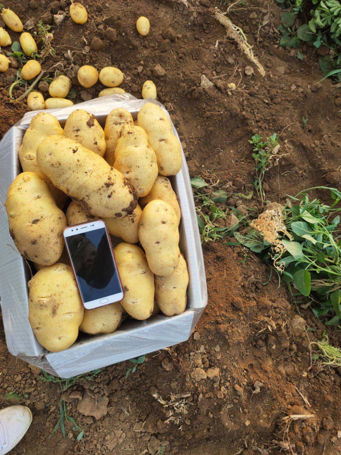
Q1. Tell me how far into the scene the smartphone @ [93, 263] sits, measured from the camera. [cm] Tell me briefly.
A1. The camera sees the smartphone @ [93, 263] at a depth of 66.2cm.

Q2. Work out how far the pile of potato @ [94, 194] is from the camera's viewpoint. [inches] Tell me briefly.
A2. The pile of potato @ [94, 194] lies at roughly 24.8in from the camera.

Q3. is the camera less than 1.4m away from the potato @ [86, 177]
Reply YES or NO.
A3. YES

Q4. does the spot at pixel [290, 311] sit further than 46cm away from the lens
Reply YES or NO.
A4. YES

